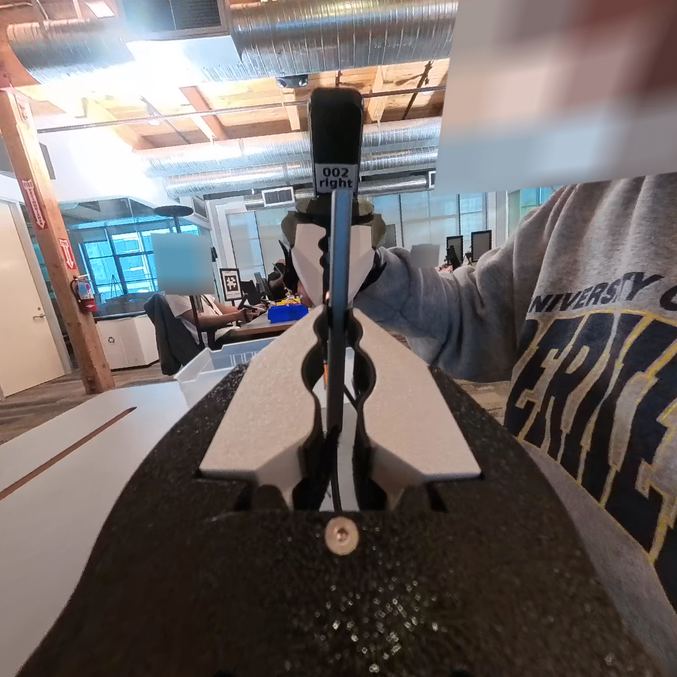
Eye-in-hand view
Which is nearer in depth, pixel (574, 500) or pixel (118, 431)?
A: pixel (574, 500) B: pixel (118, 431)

A

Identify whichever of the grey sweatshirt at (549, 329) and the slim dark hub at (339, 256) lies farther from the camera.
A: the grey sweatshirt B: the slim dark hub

A

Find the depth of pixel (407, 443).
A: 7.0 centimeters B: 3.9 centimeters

A

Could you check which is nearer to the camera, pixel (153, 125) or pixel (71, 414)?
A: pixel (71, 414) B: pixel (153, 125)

A

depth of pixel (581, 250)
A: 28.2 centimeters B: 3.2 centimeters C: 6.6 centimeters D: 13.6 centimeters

A

